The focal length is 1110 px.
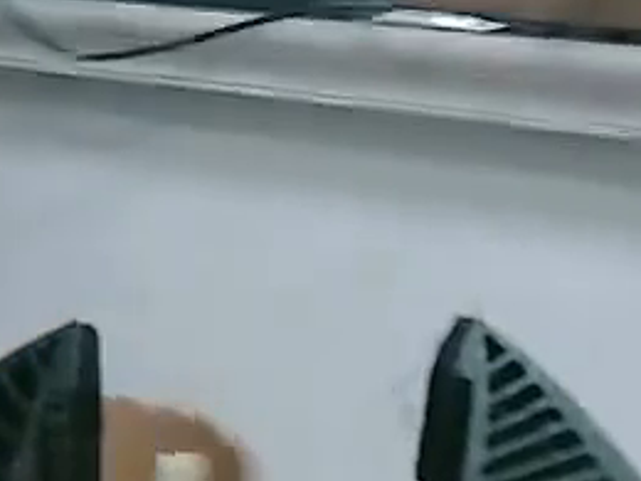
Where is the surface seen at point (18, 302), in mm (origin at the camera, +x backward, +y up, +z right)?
(-463, -27, -127)

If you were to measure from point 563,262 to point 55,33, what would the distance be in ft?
0.667

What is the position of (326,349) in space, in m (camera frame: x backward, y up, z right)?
(-0.429, -0.041, 0.002)

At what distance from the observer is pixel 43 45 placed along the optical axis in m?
0.418

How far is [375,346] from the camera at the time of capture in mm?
424

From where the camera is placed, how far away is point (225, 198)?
0.433 m

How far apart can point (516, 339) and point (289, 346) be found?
3.31 inches

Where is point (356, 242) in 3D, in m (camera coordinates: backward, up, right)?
(-0.421, -0.001, 0.013)

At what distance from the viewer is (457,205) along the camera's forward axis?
1.341ft

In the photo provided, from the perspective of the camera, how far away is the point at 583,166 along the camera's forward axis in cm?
39.5

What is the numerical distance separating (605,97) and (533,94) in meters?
0.022

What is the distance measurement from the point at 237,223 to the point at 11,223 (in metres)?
0.102

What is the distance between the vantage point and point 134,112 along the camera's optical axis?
1.440 feet

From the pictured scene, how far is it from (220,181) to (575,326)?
13.9 cm

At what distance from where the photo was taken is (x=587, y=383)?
40.5 centimetres

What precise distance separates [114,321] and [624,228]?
19.8cm

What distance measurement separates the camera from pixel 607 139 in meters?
0.391

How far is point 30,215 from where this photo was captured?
457 mm
